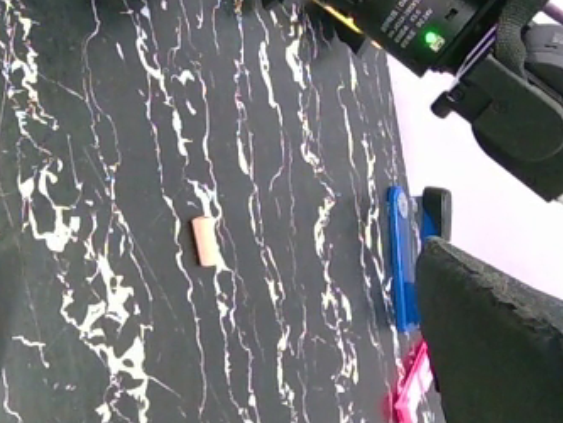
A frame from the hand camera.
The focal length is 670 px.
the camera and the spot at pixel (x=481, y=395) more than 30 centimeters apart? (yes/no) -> no
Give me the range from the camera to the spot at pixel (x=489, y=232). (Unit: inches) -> It's roughly 31.0 inches from the lens.
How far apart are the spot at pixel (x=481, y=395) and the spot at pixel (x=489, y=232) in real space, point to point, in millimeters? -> 701 millimeters
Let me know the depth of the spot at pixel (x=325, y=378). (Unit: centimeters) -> I'd say 55.3 centimeters.
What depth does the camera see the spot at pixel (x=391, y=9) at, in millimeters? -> It's roughly 321 millimeters from the lens.
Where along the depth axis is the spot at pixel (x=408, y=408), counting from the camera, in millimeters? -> Maybe 679 millimeters.
